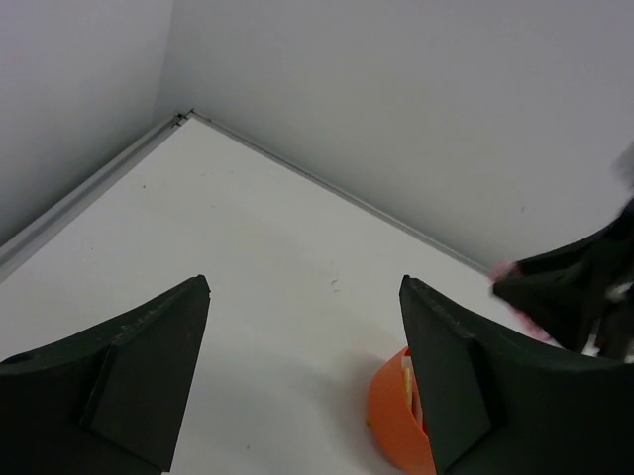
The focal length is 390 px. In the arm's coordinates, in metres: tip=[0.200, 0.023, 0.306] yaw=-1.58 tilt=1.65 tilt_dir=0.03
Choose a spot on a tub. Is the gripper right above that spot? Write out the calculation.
Tub: pixel (396, 421)
Spot straight below the gripper: below the picture
Gap right in the picture ≈ 0.219 m
Gap up in the picture ≈ 0.064 m
Picture right, in the arm's axes = (cos(yaw), sin(yaw)) = (cos(-1.58), sin(-1.58)) = (-0.009, -1.000)
Picture up, in the arm's axes = (-sin(yaw), cos(yaw)) = (1.000, -0.009)
Move = gap right * picture right + gap up * picture up = 0.219 * (-0.009, -1.000) + 0.064 * (1.000, -0.009) = (0.062, -0.220) m
Goal = tip + move = (0.200, 0.023) + (0.062, -0.220) = (0.262, -0.197) m
Distance to move = sqrt(0.062^2 + (-0.220)^2) = 0.229 m
Lined up (within 0.02 m)? 0.229 >= 0.02, so no
